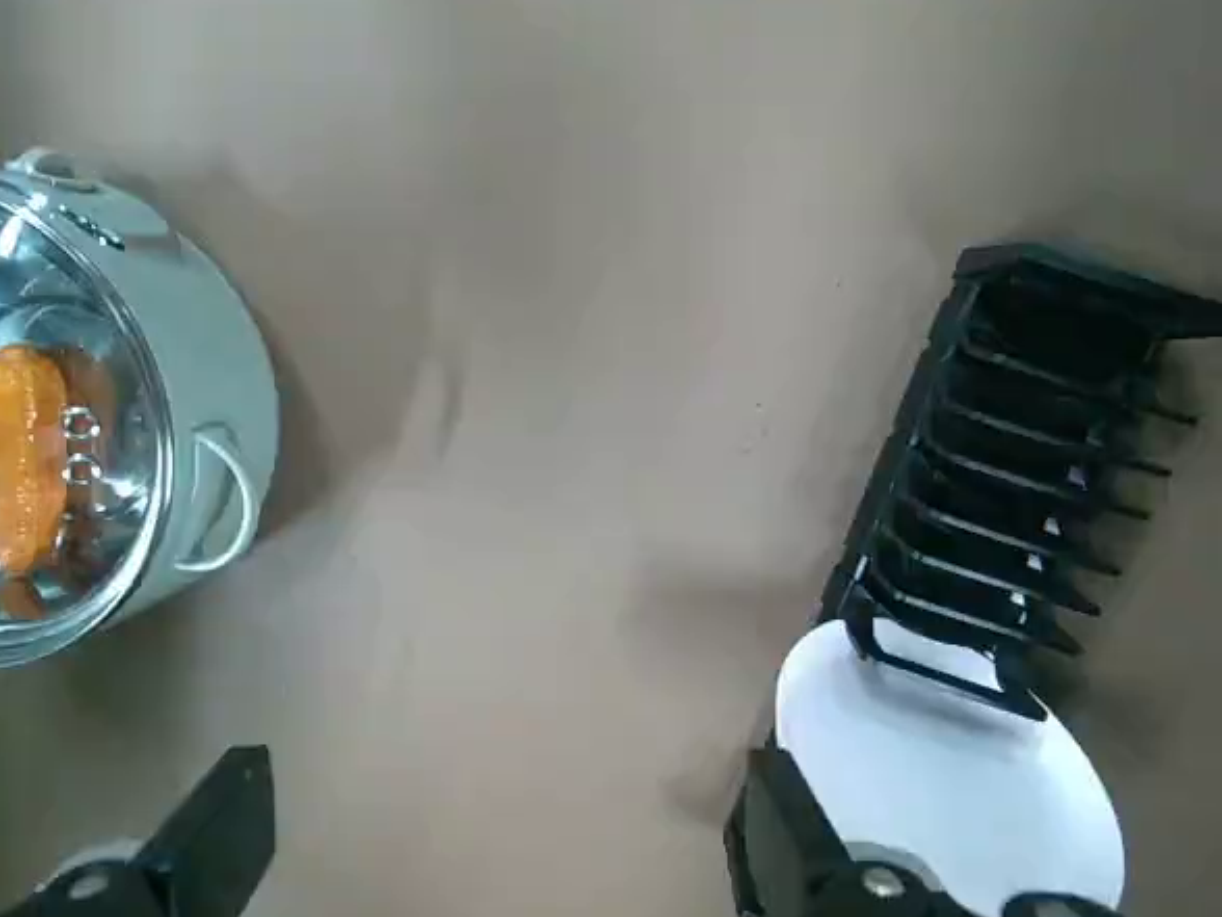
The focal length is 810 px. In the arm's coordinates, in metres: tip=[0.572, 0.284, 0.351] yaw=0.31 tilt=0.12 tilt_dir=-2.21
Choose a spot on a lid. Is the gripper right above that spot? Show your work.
Lid: pixel (28, 396)
Where the gripper would land: (601, 459)
Offset right in the picture: about -0.306 m
Offset up in the picture: about 0.048 m
Picture right, in the arm's axes = (cos(yaw), sin(yaw)) = (cos(0.31), sin(0.31)) = (0.952, 0.305)
Picture up, in the arm's axes = (-sin(yaw), cos(yaw)) = (-0.305, 0.952)
Move = offset right * picture right + offset up * picture up = -0.306 * (0.952, 0.305) + 0.048 * (-0.305, 0.952) = (-0.306, -0.048) m
New position = tip + move = (0.572, 0.284) + (-0.306, -0.048) = (0.266, 0.236) m
Distance to move = sqrt((-0.306)^2 + (-0.048)^2) = 0.310 m
Lined up (within 0.02 m)? 0.310 >= 0.02, so no
